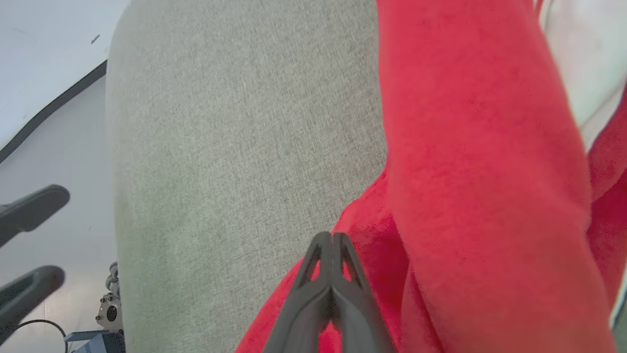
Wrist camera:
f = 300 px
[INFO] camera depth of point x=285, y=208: 15.2 cm
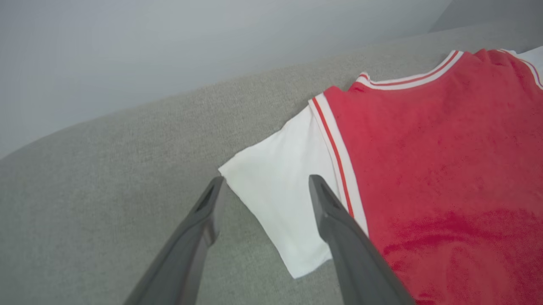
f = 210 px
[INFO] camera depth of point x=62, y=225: 21.1 cm
